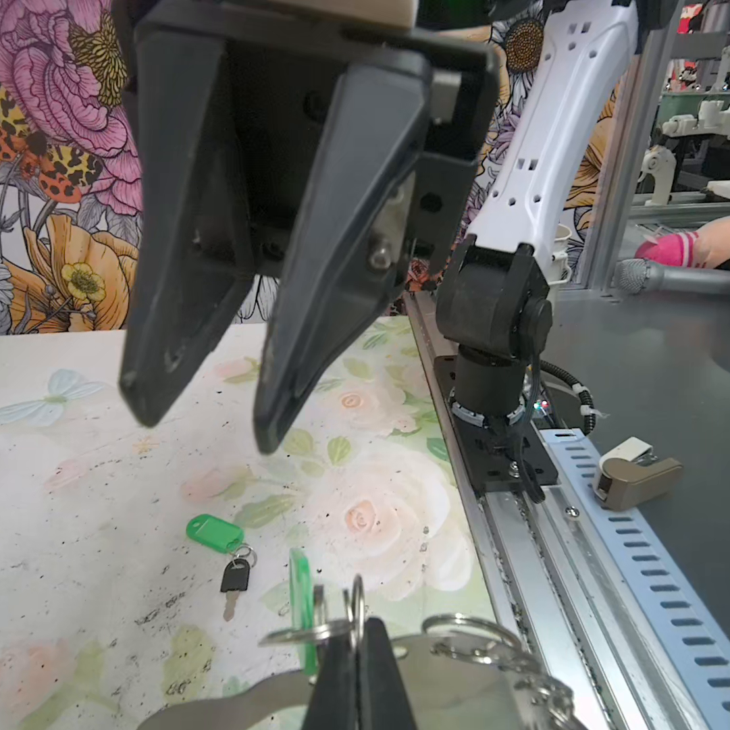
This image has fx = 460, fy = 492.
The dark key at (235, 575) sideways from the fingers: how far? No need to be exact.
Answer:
Left by 9cm
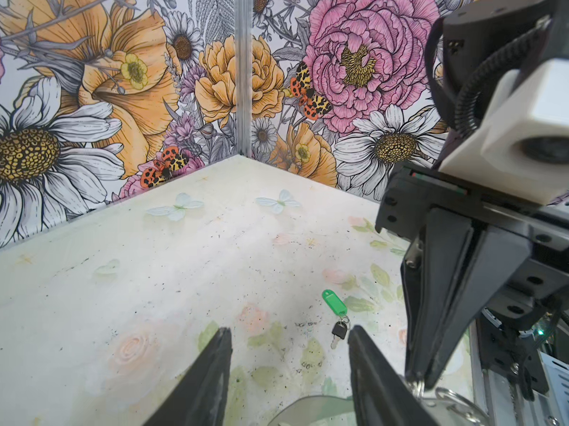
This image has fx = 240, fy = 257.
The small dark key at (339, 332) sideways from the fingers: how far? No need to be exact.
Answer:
Right by 7cm
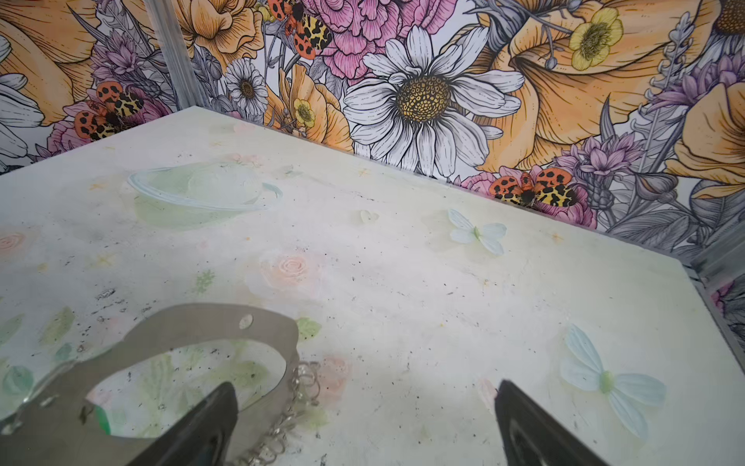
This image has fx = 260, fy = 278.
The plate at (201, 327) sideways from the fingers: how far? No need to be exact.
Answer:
Left by 19cm
